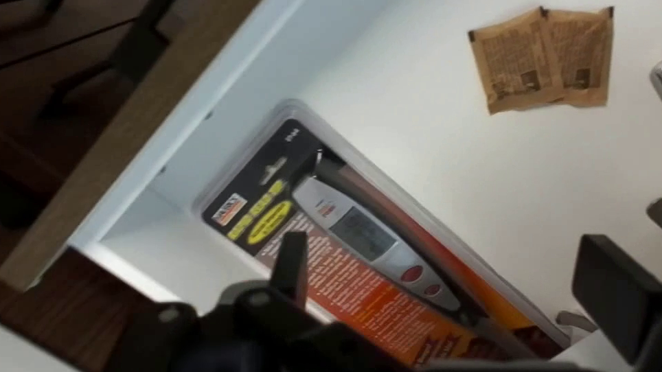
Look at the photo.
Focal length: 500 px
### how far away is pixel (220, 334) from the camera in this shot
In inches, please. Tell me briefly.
The distance between the lens and pixel (220, 334) is 4.4 inches.

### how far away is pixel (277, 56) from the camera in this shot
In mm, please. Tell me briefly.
The camera is separated from pixel (277, 56) by 334 millimetres.

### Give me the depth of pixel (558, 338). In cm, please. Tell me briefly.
The depth of pixel (558, 338) is 42.4 centimetres.

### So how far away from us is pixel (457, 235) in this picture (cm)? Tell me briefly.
From the viewpoint of this photo, pixel (457, 235) is 39.1 centimetres away.

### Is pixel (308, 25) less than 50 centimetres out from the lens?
yes

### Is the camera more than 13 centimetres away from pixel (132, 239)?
yes

